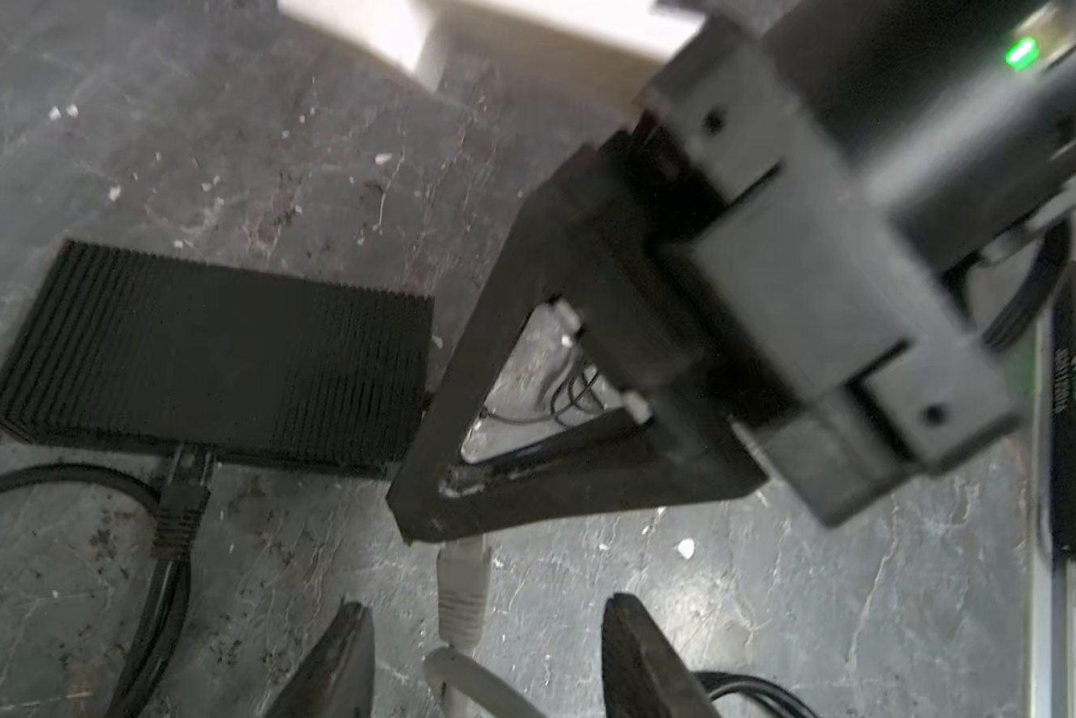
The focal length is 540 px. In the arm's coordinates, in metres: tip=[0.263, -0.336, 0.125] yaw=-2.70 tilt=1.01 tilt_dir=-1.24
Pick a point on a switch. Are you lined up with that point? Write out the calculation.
Switch: pixel (212, 357)
Spot straight below the gripper: (430, 657)
Error right in the image ≈ -0.085 m
Error up in the image ≈ 0.088 m
Image right, in the arm's axes = (cos(yaw), sin(yaw)) = (cos(-2.70), sin(-2.70)) = (-0.904, -0.427)
Image up, in the arm's axes = (-sin(yaw), cos(yaw)) = (0.427, -0.904)
Move = error right · image right + error up · image up = -0.085 · (-0.904, -0.427) + 0.088 · (0.427, -0.904) = (0.114, -0.043) m
Goal = tip + move = (0.263, -0.336) + (0.114, -0.043) = (0.377, -0.379) m
Length of the move = √(0.114² + (-0.043)²) = 0.122 m
Lined up (within 0.02 m)? 0.122 ≥ 0.02, so no
